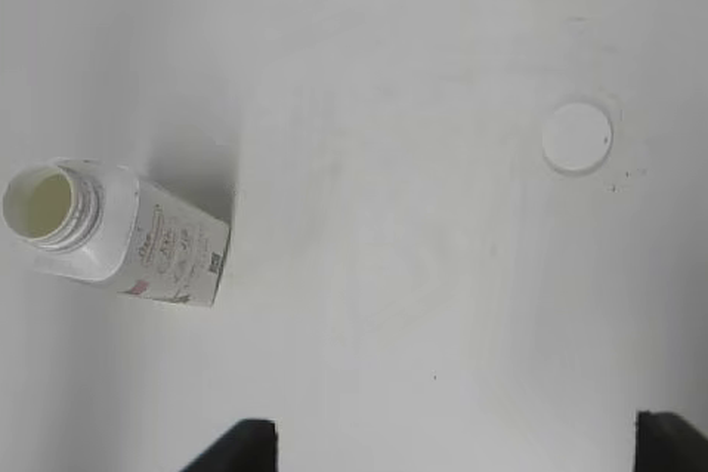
Input: With the gripper opened to 1.9 centimeters, will the cap fit between the fingers?
Output: No
Input: Of the two, the cap and the bottle, which is closest to the camera? Reply in plain English.
Output: Looks like the bottle.
